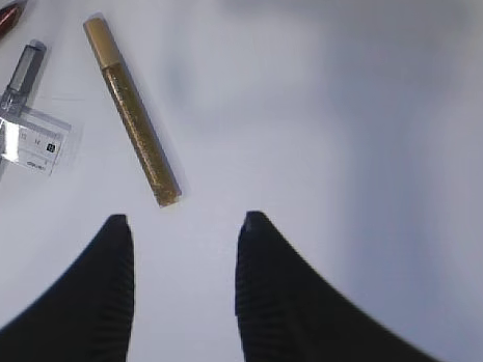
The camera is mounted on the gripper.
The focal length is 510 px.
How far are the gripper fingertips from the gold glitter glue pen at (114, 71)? ~21.5 centimetres
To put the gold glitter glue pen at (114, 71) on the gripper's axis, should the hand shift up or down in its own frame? down
